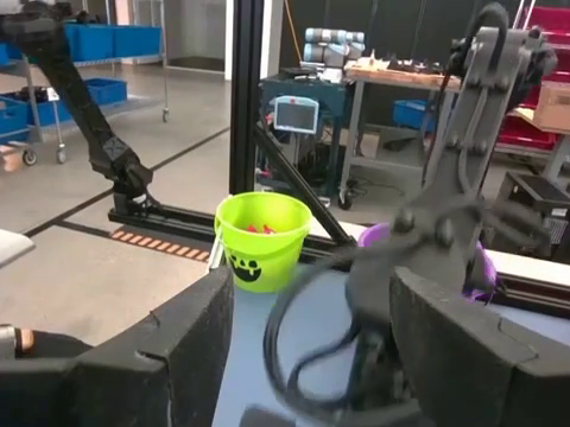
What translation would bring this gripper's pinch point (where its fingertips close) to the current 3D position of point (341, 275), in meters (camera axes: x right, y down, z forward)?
(0.088, 0.088, 0.550)

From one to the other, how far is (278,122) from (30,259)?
1.686 m

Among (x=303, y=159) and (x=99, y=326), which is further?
(x=303, y=159)

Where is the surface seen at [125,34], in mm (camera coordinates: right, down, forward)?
(-1544, -1727, 3664)

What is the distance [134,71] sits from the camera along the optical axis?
5.574 m

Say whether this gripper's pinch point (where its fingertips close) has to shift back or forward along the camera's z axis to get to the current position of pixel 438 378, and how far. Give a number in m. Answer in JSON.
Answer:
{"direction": "back", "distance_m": 0.029}

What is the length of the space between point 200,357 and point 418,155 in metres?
3.320

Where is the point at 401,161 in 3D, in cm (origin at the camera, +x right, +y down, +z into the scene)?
(90.6, -40.1, 299.9)

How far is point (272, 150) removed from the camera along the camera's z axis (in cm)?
61.7

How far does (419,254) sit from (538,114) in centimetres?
270.1

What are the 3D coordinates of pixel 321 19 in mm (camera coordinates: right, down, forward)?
(347, -1872, 3702)

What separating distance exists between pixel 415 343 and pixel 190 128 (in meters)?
4.590

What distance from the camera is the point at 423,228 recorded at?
0.241 m

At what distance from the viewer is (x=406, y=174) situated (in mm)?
3471

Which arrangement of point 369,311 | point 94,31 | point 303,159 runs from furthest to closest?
point 94,31 > point 303,159 > point 369,311

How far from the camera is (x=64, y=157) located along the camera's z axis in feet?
10.967

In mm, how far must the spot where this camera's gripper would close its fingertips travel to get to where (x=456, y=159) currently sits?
252

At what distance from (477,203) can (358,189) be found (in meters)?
2.907

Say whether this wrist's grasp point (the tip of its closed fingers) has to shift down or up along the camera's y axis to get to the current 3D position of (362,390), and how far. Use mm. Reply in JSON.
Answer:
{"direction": "down", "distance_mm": 98}

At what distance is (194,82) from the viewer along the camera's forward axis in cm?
596.8

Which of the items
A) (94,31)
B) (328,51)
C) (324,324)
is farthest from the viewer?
(94,31)

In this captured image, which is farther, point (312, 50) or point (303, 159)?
point (303, 159)

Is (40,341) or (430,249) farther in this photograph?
(40,341)

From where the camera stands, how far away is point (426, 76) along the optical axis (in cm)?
242.9

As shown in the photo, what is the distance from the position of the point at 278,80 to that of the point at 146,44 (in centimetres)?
209.3

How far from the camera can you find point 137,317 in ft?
5.582

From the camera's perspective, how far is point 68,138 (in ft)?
12.284
